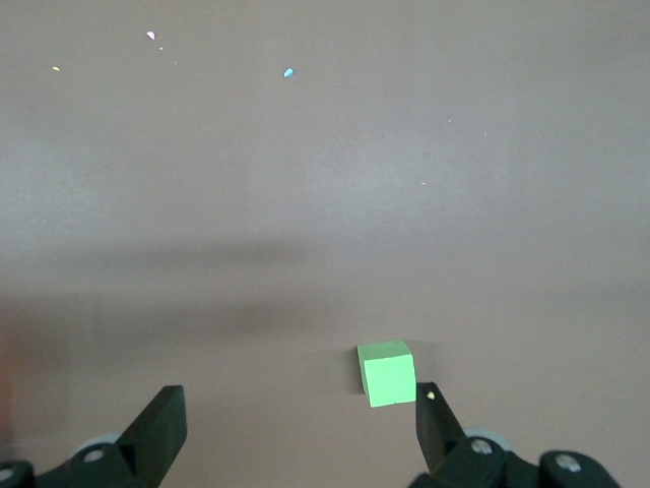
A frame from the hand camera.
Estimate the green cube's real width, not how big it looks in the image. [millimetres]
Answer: 62 mm
